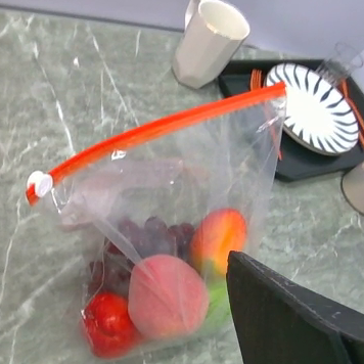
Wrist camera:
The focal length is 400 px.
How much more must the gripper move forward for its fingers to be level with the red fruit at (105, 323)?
6.9 cm

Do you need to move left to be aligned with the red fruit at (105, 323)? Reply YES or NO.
YES

